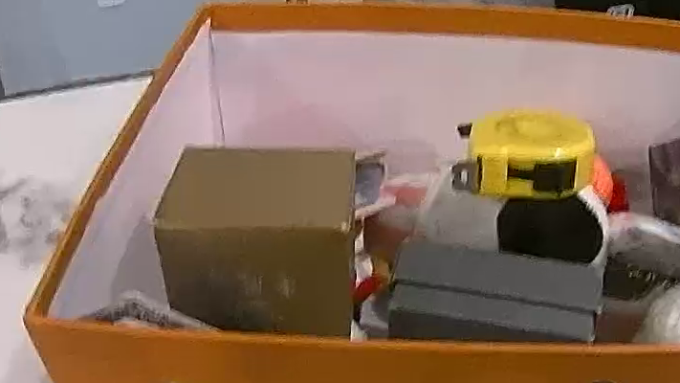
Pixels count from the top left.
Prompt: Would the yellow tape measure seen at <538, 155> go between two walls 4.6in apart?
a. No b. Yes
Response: b. Yes

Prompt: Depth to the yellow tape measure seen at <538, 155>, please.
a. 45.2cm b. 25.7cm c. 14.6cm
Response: b. 25.7cm

